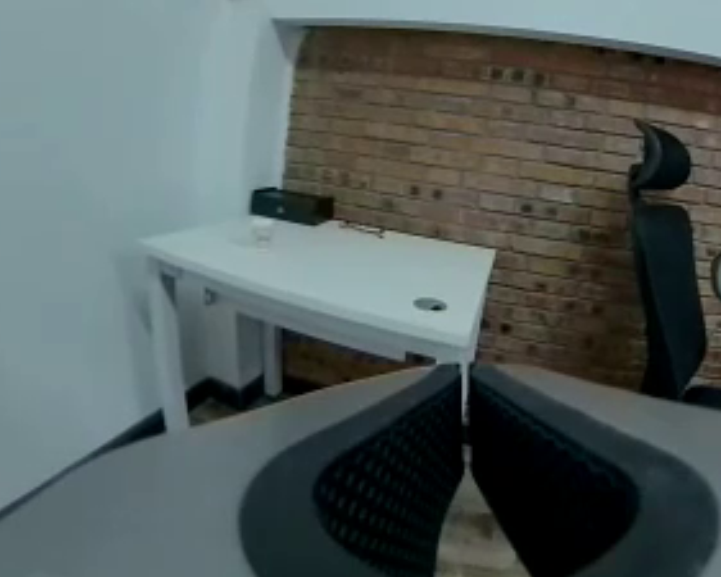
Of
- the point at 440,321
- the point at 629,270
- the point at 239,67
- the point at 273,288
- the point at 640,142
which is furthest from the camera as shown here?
the point at 239,67

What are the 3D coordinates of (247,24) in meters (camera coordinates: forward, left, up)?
(1.089, 0.416, 0.831)

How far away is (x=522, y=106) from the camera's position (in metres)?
1.020

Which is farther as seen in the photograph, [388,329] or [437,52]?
[437,52]

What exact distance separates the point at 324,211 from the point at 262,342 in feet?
2.036

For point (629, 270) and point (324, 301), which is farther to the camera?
point (629, 270)

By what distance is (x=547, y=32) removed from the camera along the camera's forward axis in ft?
2.638

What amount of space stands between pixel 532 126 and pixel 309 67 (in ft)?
2.710

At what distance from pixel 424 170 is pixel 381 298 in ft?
1.978

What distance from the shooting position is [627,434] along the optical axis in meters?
0.065

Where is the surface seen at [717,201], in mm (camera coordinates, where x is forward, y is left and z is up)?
(862, -1090, 206)

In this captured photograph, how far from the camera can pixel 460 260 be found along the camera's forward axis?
1074 millimetres

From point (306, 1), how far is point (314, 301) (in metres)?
0.972

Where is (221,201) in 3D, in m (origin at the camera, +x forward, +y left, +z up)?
(1.308, 0.477, 0.277)

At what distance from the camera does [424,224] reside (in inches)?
49.78

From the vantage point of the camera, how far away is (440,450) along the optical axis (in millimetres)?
102

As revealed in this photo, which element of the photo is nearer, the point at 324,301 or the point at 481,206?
the point at 324,301

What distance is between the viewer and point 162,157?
1.121m

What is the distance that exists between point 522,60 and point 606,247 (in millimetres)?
663

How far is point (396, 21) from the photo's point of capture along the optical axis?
0.973 metres

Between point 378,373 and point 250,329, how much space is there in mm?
509

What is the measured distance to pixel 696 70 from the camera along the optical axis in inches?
29.81

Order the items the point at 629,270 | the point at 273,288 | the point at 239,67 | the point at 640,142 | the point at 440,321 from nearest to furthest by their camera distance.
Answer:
the point at 440,321, the point at 273,288, the point at 640,142, the point at 629,270, the point at 239,67
